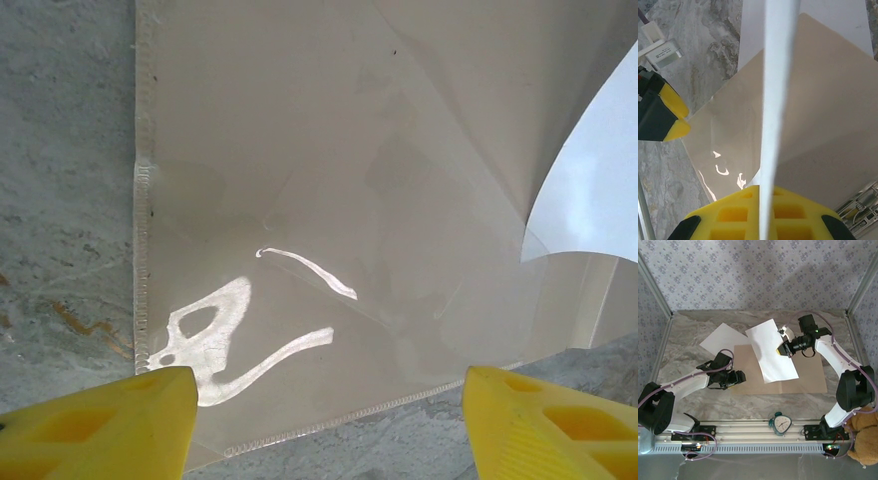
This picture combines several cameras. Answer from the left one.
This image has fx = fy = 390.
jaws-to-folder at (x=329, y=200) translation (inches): 0.0 to the left, 1.2 up and 1.9 forward
